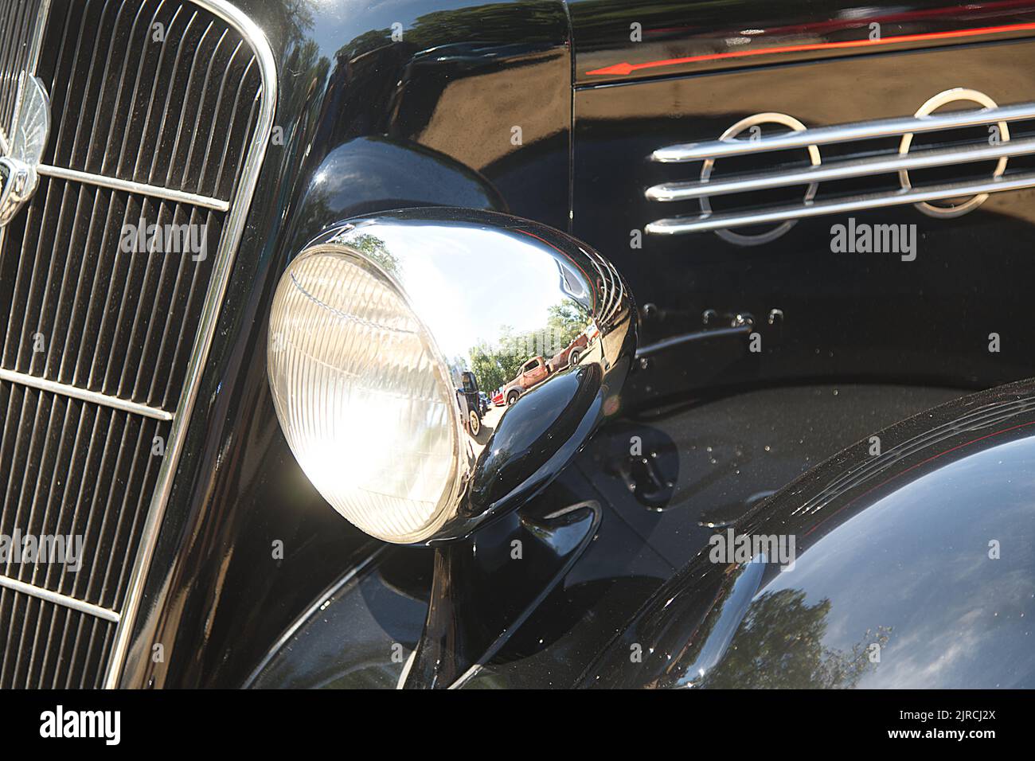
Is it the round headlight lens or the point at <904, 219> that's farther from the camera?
point at <904, 219>
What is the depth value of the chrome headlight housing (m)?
1.05
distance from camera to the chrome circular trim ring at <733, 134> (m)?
1.31
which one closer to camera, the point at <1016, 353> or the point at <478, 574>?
point at <478, 574>
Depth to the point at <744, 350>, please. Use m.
1.41
